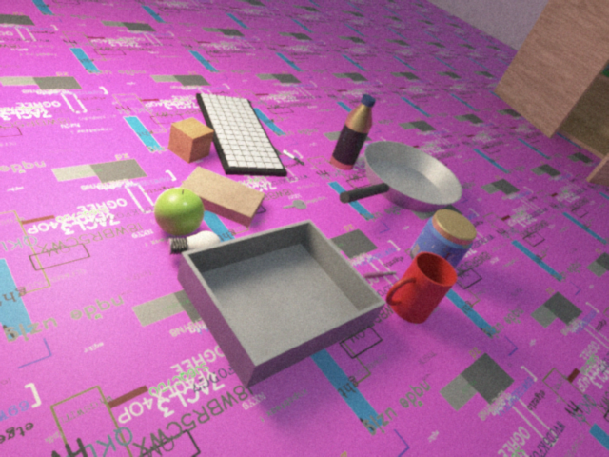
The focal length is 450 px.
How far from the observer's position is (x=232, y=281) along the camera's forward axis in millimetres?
659

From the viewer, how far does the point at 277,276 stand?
0.69m

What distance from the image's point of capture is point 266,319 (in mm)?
626

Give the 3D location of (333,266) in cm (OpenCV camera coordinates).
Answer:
(4.7, 6.0, 71.7)

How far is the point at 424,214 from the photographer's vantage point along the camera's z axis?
974 millimetres

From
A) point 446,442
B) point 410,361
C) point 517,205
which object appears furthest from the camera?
point 517,205

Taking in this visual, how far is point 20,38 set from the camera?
100.4 cm

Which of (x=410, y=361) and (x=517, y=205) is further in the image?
(x=517, y=205)

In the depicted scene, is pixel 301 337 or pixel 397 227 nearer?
pixel 301 337

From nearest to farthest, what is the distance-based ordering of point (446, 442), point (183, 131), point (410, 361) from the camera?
point (446, 442) < point (410, 361) < point (183, 131)

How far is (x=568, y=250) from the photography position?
3.453ft

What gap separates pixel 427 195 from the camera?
1.03 m

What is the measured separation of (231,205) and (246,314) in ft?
0.70

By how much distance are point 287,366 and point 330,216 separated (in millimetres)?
355

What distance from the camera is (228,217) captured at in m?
0.76

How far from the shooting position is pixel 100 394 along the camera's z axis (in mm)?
485

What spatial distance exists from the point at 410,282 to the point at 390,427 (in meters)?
0.21

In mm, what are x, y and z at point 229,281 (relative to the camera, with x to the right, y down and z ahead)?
(-110, 78, 658)

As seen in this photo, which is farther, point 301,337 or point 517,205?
point 517,205

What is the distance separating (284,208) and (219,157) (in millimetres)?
175

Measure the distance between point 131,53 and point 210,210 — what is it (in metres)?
0.61

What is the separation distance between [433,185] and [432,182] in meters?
0.01

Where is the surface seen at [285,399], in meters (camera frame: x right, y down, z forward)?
(-0.023, 0.210, 0.548)
